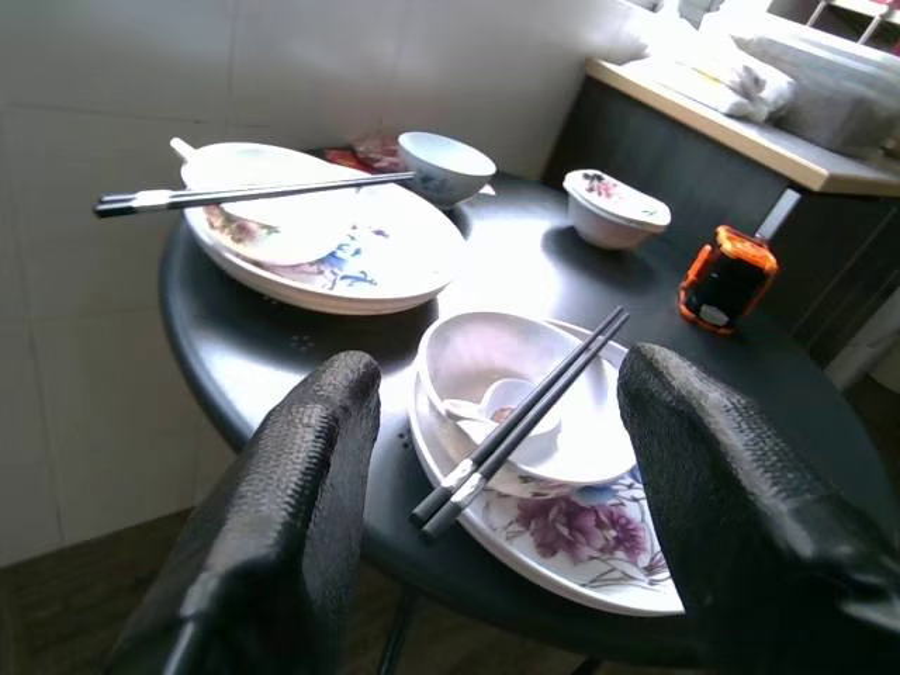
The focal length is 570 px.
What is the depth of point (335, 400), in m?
0.08
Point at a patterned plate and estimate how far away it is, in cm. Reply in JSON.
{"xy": [585, 544], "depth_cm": 30.5}
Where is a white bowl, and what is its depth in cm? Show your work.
Pixel: (452, 169)
Edges: (398, 138), (477, 191)
Apparent size = sqrt((477 - 398)^2 + (191 - 138)^2) = 95 px
Physical size ≈ 9.7 cm
Depth = focal length * physical size / apparent size = 570 * 9.7 / 95 = 58.2 cm
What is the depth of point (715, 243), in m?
0.57
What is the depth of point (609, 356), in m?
0.42
